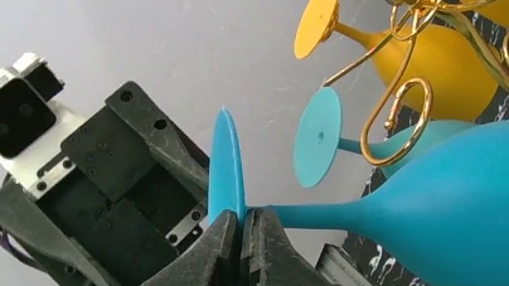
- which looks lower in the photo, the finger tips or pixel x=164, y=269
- pixel x=164, y=269
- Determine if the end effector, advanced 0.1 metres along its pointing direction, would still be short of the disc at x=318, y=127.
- yes
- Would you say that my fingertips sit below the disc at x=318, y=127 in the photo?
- yes
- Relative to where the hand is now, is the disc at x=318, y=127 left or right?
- right
